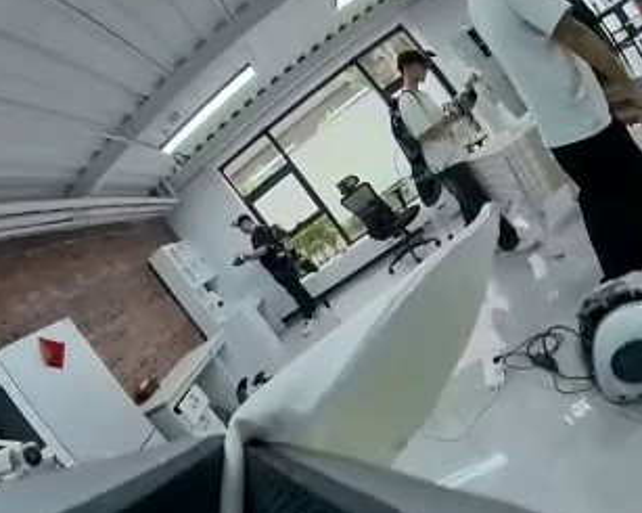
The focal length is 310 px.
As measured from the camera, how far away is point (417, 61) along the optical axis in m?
2.058

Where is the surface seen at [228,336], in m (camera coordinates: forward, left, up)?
(2.834, 0.863, -0.760)

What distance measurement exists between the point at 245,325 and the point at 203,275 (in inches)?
38.21

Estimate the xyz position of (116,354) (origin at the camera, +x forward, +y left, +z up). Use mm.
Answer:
(2092, 1629, -787)

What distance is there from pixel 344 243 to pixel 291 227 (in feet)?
2.541

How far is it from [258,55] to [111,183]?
2.159 metres

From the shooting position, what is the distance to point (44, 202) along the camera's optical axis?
177.9 cm

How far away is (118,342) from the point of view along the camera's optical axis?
7.179ft

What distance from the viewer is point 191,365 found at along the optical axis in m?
2.257

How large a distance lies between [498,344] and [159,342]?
8.913ft

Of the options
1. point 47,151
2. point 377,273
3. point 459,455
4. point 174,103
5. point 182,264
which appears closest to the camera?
point 459,455

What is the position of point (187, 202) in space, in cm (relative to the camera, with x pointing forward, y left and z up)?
(411.2, 183.8, 79.8)

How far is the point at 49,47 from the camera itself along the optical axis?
48.23 inches

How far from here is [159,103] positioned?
2.340m

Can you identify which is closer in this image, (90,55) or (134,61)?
(90,55)

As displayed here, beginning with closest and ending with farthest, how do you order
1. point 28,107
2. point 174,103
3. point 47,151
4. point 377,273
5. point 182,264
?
point 28,107 < point 47,151 < point 174,103 < point 182,264 < point 377,273

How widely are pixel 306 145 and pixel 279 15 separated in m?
1.966

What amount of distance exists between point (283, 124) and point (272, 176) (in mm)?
747

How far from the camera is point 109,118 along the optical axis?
7.134ft

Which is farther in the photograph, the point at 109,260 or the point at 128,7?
the point at 109,260

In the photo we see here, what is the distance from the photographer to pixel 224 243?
4.173 meters

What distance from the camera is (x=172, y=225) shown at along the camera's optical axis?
13.543 ft
